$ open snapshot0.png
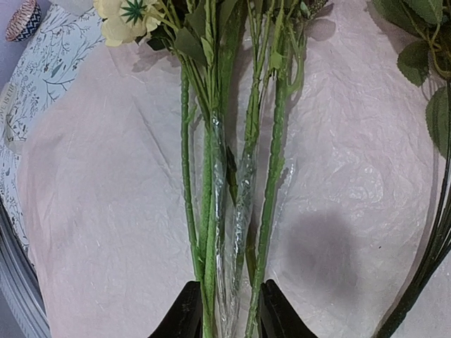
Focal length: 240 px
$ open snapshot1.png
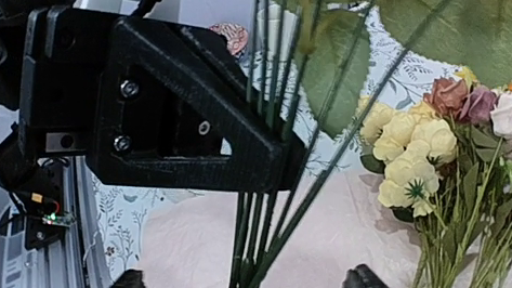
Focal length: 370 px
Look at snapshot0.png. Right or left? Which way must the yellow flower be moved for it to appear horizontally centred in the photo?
Right
